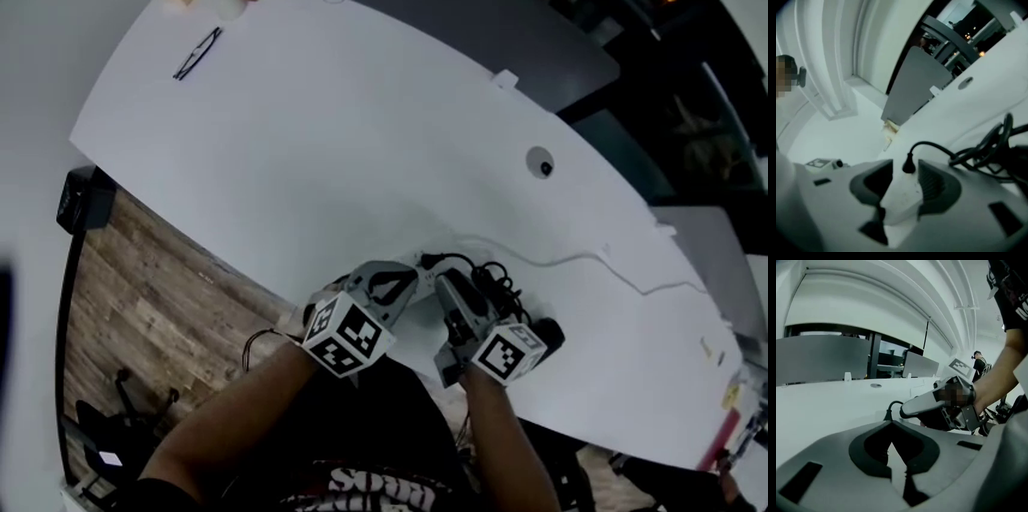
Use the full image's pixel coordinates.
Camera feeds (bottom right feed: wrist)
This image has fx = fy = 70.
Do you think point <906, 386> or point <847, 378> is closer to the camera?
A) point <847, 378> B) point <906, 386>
A)
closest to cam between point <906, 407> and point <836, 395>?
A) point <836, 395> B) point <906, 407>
B)
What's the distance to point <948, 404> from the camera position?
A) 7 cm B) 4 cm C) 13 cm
C)
